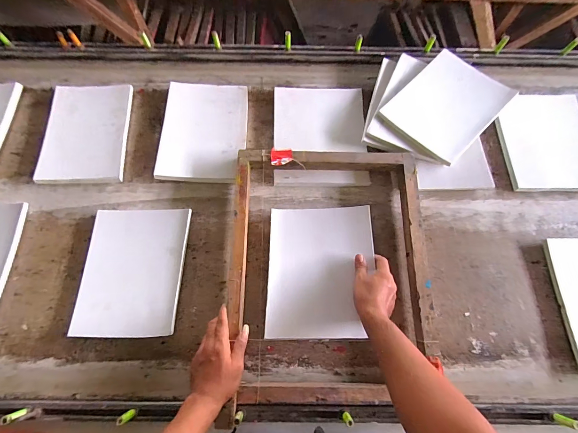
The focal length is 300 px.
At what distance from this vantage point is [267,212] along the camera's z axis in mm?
683

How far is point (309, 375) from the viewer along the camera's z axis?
1.913 feet

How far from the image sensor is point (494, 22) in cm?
109.3

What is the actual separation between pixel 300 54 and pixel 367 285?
622 millimetres

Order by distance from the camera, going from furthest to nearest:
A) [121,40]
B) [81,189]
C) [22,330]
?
1. [121,40]
2. [81,189]
3. [22,330]

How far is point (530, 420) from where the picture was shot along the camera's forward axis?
524 mm

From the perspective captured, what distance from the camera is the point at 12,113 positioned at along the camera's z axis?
730 mm

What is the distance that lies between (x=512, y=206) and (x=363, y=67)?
1.639 feet

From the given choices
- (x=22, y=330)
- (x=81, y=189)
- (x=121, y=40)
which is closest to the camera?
(x=22, y=330)

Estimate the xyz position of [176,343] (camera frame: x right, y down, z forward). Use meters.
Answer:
(-0.222, 0.250, 0.593)

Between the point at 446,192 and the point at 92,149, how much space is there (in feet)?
2.744

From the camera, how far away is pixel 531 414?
51.7 centimetres

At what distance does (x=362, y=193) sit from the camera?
2.276ft

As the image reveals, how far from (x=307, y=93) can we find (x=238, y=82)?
189 mm

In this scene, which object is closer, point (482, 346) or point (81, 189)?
point (482, 346)

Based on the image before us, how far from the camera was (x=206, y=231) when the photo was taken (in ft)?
2.203

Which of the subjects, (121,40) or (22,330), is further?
(121,40)

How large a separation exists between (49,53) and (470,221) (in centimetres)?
112.0

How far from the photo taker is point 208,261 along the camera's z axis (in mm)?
653

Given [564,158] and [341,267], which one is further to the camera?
[564,158]

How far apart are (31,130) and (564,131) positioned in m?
1.289

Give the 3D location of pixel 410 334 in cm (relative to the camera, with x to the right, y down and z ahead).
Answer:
(24.1, 23.5, 60.1)

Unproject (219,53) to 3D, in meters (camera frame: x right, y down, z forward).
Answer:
(-0.181, -0.426, 0.787)
